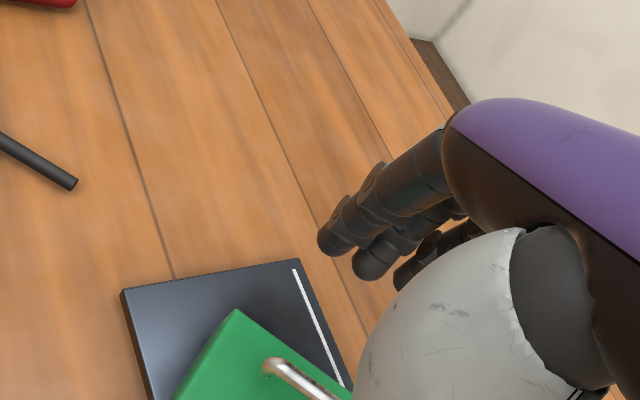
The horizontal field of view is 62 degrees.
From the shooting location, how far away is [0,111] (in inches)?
14.36

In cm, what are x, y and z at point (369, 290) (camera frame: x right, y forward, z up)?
(4.2, 45.5, -7.7)

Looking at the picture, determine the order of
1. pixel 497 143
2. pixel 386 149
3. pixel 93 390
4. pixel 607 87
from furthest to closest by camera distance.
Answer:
pixel 607 87 → pixel 386 149 → pixel 93 390 → pixel 497 143

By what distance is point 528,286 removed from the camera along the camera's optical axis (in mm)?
120

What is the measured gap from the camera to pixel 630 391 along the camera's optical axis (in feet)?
0.328

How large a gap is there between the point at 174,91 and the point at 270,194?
0.122 m

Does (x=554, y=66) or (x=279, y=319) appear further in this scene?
(x=554, y=66)

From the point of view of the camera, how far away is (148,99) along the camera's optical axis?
0.441 metres

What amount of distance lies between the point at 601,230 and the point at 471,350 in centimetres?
3.9

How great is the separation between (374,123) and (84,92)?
1.002ft

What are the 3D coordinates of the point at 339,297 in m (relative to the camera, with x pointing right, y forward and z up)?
(0.016, 0.433, -0.079)

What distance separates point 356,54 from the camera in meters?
0.660

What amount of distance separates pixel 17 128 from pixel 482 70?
232.1 centimetres

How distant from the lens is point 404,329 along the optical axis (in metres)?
0.136

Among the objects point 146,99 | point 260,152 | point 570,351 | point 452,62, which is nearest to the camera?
point 570,351

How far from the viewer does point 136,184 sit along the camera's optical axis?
390 mm

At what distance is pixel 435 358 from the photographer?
0.420 feet

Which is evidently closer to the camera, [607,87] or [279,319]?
[279,319]

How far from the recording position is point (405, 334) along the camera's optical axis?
0.443 ft

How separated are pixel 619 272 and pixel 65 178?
337 millimetres

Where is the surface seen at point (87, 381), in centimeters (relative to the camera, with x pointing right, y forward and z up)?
(-13.1, 30.2, -10.2)

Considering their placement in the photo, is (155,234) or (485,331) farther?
(155,234)

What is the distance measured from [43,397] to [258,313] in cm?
13.9
